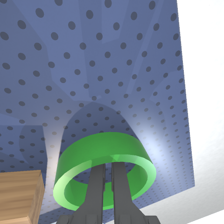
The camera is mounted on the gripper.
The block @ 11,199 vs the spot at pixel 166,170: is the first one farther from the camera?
no

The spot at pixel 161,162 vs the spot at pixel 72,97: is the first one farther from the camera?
yes

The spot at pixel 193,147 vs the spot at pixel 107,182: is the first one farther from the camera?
yes

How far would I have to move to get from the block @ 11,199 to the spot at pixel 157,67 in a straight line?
roughly 146 mm

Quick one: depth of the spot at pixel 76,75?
roughly 77 mm

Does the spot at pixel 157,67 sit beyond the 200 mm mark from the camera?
no

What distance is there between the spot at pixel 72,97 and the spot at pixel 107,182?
roughly 121 mm

